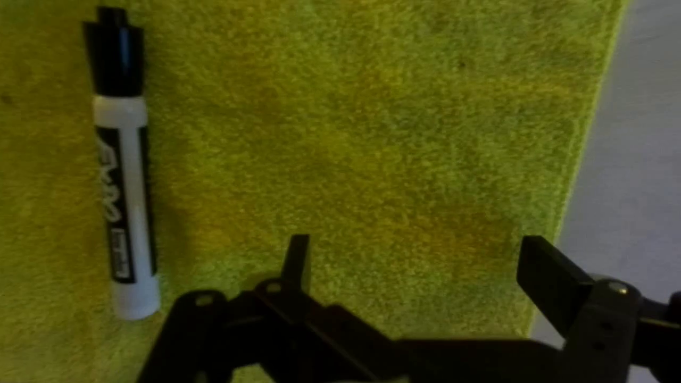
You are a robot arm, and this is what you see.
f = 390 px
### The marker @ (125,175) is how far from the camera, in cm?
15.0 cm

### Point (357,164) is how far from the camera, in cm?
15.9 cm

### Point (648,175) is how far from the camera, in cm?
15.8 cm

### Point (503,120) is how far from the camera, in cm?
14.9 cm

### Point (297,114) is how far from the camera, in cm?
15.1 cm

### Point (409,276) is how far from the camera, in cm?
17.7 cm

